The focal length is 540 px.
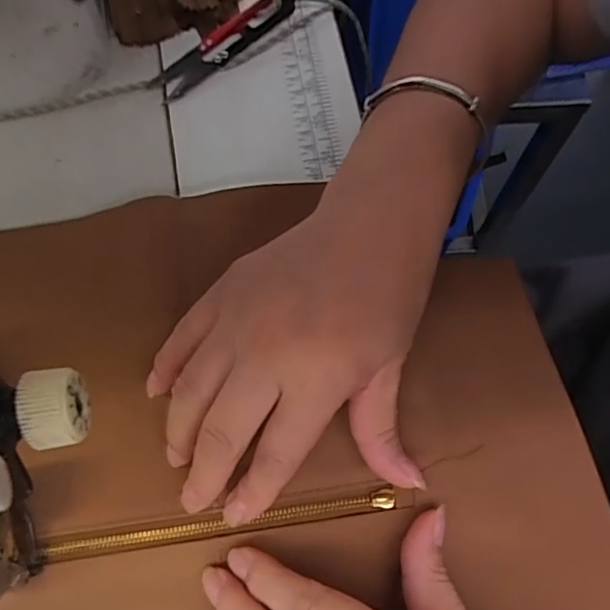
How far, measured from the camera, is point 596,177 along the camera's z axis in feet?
2.764

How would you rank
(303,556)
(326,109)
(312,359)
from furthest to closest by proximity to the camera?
(326,109), (303,556), (312,359)

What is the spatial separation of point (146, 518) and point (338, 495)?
0.291 ft

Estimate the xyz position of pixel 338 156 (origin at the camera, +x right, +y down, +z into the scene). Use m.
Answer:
(0.019, -0.083, 0.321)

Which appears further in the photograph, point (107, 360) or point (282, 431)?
point (107, 360)

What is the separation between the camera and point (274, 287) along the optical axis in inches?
8.58

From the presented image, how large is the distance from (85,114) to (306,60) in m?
0.136

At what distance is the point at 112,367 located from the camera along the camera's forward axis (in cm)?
26.3

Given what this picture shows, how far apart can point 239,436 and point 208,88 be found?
0.226 metres

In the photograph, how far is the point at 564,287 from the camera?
439mm

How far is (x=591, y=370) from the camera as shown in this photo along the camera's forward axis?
392 millimetres

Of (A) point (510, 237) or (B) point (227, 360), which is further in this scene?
(A) point (510, 237)

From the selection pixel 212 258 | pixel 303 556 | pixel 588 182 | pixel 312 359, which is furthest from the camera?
pixel 588 182

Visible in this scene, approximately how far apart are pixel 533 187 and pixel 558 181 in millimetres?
35

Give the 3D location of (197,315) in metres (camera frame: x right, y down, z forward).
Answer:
(-0.047, 0.005, 0.232)

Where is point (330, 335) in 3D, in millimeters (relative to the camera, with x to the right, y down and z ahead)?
(9, 12, 199)

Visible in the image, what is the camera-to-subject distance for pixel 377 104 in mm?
270

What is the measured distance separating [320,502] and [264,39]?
27.6 cm

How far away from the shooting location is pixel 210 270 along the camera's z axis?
0.283 m

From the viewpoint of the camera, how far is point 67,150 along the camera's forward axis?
31.7 cm

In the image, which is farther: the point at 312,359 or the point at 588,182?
the point at 588,182

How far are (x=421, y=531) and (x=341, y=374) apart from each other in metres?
0.081

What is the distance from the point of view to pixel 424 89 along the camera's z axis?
260 millimetres
